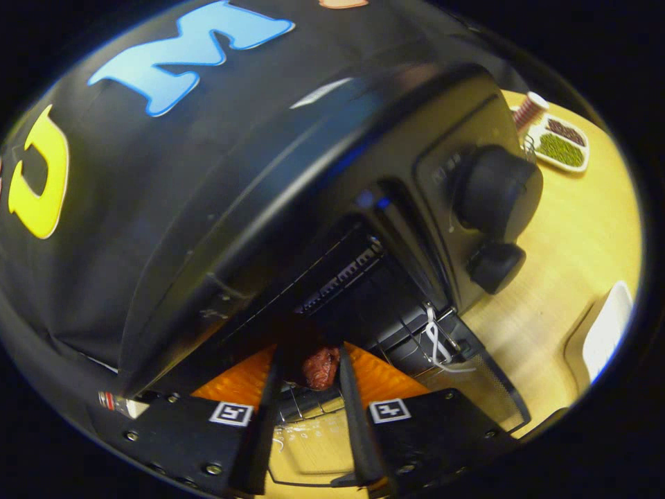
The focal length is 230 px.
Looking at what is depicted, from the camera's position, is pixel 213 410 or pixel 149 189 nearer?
pixel 213 410

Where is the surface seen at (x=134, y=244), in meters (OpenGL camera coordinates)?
(-0.379, 0.013, -0.300)

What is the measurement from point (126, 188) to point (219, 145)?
0.192 meters

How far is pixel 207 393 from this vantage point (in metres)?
0.064

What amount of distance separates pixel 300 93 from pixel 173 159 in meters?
0.241

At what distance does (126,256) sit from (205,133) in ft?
1.033

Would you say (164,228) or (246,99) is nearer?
(246,99)

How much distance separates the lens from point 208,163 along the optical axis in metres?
0.292

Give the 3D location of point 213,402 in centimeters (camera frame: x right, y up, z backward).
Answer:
(-4.4, -6.8, -5.7)

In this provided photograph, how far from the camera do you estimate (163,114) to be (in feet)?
0.690

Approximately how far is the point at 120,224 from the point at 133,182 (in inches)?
3.80

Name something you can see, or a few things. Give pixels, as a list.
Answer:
- electric oven (306, 208)
- food (319, 366)

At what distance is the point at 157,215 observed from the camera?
0.979 ft

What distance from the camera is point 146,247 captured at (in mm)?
317

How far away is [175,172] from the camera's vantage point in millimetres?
275

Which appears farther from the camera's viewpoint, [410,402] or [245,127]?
[245,127]

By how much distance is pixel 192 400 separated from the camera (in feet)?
0.173

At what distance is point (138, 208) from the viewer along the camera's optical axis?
271 millimetres
